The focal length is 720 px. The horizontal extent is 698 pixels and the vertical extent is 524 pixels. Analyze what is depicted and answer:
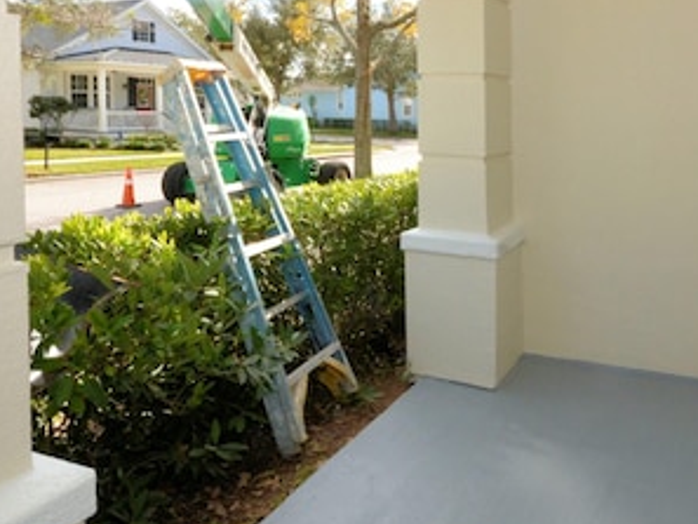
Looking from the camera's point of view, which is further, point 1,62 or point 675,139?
point 675,139

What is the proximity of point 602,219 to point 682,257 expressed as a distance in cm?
44

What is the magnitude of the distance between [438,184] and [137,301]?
1.62 metres

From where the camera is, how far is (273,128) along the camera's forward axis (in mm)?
9246

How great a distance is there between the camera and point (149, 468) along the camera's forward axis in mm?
3001

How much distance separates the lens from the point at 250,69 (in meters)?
7.89

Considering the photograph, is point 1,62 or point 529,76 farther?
point 529,76

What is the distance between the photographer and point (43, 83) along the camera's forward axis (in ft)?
60.6

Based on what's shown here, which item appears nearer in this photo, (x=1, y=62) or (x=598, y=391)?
(x=1, y=62)

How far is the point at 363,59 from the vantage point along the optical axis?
764 cm

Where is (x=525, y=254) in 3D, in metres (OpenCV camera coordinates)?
(0.99, -0.04, 3.94)

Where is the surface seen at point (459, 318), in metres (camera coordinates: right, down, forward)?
(0.57, 0.28, 3.69)

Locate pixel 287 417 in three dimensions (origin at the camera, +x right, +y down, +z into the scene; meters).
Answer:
(-0.24, 0.66, 3.25)

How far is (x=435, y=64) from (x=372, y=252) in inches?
49.4

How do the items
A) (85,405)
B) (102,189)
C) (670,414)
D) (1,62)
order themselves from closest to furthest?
(1,62) → (85,405) → (670,414) → (102,189)

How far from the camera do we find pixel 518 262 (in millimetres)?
3898

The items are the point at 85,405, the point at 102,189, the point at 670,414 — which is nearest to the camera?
the point at 85,405

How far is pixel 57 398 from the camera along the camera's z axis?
8.52 feet

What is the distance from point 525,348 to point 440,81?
158cm

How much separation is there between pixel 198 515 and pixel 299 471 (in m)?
0.46

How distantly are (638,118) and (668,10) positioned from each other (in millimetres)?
552

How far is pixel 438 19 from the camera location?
352 cm

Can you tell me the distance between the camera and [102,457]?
2847 mm
